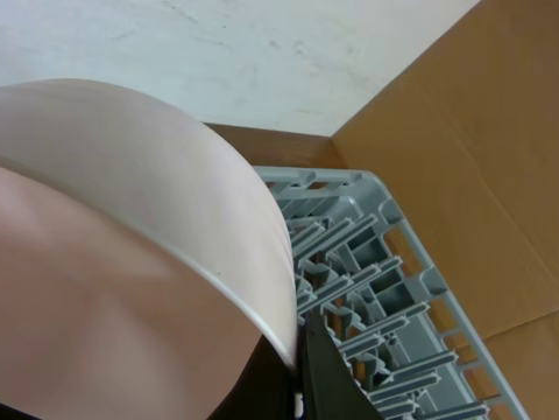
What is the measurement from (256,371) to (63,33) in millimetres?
319

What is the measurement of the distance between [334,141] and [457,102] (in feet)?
0.722

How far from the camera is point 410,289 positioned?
0.443 m

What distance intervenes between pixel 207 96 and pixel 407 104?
328 millimetres

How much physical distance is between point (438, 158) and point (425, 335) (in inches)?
10.84

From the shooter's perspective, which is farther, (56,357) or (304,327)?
(56,357)

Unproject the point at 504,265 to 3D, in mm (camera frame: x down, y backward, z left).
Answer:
(78, -522, -317)

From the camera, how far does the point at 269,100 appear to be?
0.505 metres

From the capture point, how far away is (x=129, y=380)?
0.142 metres

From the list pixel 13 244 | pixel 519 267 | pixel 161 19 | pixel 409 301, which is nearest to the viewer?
pixel 13 244

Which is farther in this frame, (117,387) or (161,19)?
(161,19)

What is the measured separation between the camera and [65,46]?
0.299m

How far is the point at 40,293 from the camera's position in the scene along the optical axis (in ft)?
0.456

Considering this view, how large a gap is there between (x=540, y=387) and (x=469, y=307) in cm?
13.2

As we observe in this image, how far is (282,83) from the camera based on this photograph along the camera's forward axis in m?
0.484

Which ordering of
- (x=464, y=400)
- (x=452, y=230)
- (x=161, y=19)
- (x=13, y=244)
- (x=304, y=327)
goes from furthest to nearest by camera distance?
(x=452, y=230) > (x=464, y=400) > (x=161, y=19) > (x=13, y=244) > (x=304, y=327)

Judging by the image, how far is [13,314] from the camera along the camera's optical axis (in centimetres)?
13.5

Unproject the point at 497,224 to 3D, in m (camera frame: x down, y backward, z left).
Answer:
(0.020, -0.524, -0.308)

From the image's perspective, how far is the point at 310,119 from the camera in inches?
23.74

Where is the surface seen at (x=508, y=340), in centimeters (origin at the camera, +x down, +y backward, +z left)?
(18.5, -52.7, -32.6)

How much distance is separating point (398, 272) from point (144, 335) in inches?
14.24

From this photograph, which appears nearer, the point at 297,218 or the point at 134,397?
the point at 134,397

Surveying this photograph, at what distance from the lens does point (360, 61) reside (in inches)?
20.50
